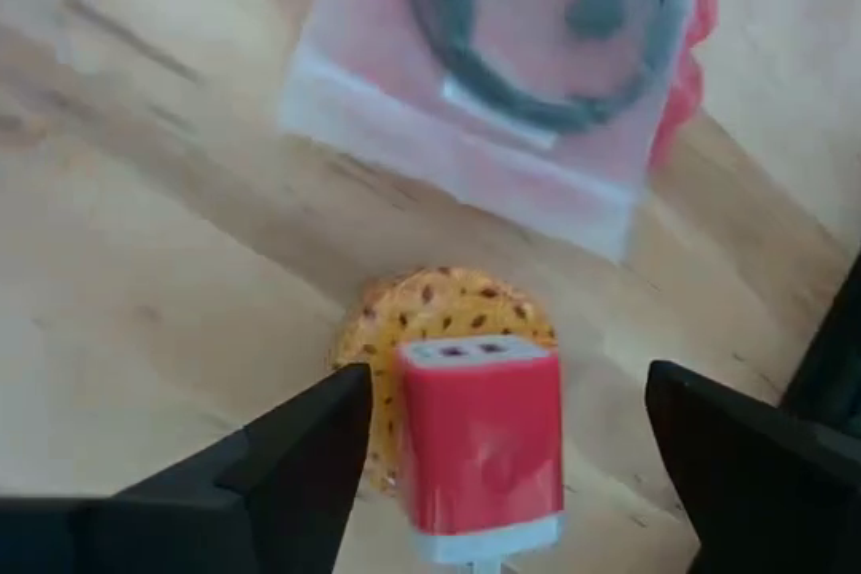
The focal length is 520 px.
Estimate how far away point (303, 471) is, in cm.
7.2
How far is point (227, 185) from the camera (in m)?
0.148
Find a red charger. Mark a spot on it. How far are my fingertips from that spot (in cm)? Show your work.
Where the fingertips would meet: pixel (510, 377), depth ≈ 10.9 cm
Red charger: pixel (482, 432), depth ≈ 9.7 cm
Forward = object depth - fingertip depth = 9.7 - 10.9 = -1.2 cm
Right of the fingertips ≈ -0.6 cm
Down from the fingertips ≈ 0.9 cm
Distance = √(forward² + right² + down²) = √((-1.2)² + (-0.6)² + 0.9²) = 1.6 cm
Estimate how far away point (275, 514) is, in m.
0.064
